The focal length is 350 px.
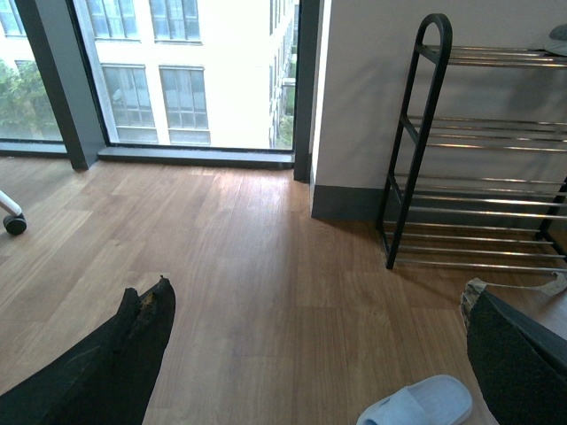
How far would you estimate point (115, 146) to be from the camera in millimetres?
1548

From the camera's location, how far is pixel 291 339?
27.66 inches

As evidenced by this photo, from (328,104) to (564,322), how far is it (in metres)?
0.730

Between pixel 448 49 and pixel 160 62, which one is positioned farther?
pixel 160 62

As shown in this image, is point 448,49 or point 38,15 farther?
point 38,15

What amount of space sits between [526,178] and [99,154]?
152.9cm

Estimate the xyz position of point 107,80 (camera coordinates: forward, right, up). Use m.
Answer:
(1.473, -0.737, 0.579)

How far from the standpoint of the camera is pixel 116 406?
7.3 cm

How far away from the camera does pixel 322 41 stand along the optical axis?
905mm

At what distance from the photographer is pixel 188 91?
4.867 ft

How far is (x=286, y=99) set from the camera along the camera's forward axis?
148.0 cm

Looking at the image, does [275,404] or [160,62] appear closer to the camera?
[275,404]

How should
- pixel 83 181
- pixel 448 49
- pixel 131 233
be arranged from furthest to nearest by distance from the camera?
pixel 83 181 > pixel 131 233 > pixel 448 49

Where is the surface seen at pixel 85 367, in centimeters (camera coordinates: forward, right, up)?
(6.5, -3.7, -2.8)

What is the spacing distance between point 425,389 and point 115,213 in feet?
3.115

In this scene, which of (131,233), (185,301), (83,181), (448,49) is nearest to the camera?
(448,49)

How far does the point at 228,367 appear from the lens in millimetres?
653

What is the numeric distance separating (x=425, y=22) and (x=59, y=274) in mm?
976

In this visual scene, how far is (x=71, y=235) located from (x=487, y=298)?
3.654 feet

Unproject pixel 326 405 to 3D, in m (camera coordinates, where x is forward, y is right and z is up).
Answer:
(0.594, 0.073, -0.317)

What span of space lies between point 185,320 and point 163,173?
2.427ft

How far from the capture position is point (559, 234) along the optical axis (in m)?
0.997

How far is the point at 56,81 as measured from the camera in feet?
4.118
